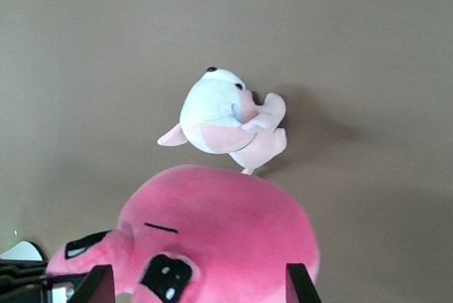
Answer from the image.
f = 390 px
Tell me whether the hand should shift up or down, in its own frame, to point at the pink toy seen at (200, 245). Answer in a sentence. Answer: To aim directly at the pink toy seen at (200, 245), the end effector must shift, in its own frame, down.
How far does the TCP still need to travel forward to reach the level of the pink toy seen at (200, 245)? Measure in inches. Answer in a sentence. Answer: For the fingertips to be even with the pink toy seen at (200, 245), the arm must advance 4.7in.
